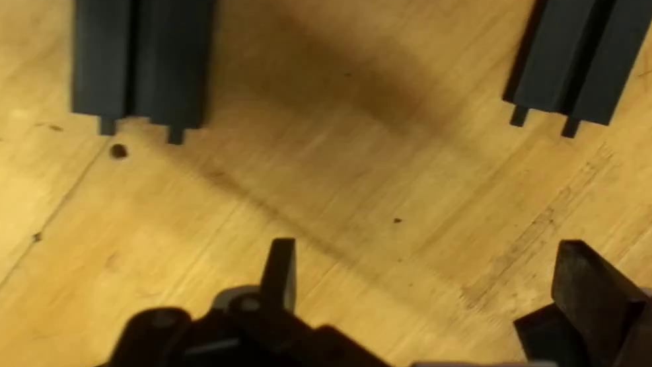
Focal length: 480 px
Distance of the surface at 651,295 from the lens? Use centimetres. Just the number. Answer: 11.9
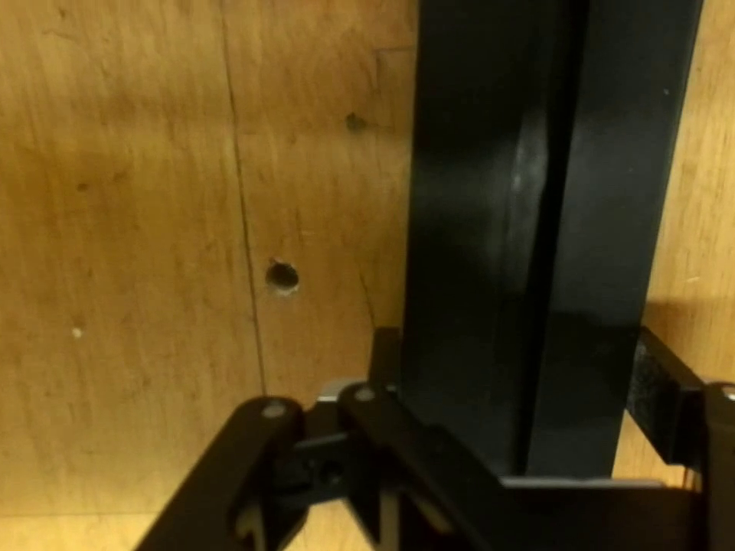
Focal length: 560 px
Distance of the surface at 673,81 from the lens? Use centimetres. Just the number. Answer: 11.9
